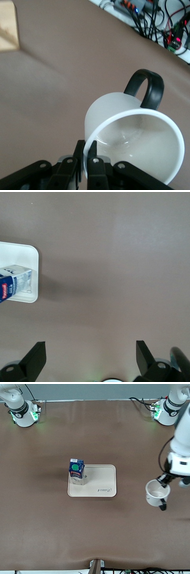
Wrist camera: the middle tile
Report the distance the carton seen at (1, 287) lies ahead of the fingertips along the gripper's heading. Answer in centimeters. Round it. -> 27 cm
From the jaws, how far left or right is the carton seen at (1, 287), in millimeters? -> 266 mm to the left
